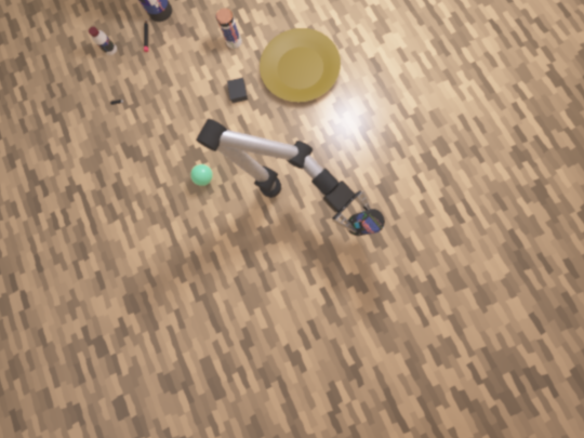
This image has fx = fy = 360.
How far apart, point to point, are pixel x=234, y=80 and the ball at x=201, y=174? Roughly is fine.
34 centimeters.

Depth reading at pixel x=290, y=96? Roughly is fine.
116 centimeters.

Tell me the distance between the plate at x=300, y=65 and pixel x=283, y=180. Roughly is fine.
40 centimeters.

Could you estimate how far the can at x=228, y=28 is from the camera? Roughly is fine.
113 centimeters.

